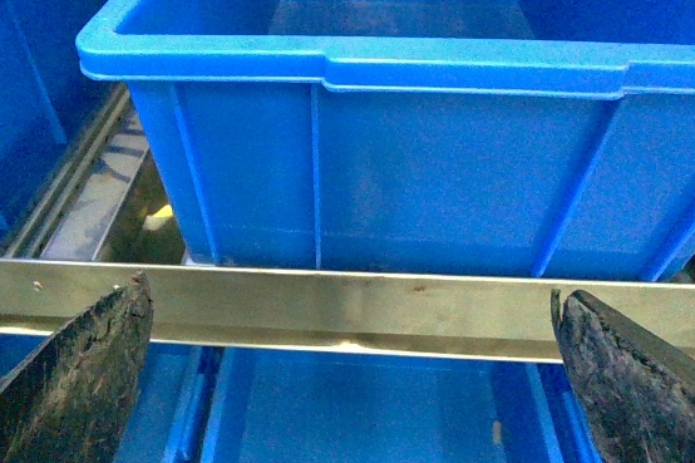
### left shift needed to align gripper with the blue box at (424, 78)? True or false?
False.

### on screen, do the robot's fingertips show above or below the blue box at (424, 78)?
Below.

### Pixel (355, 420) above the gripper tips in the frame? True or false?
False.

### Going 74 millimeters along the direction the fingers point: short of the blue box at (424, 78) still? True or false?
True.

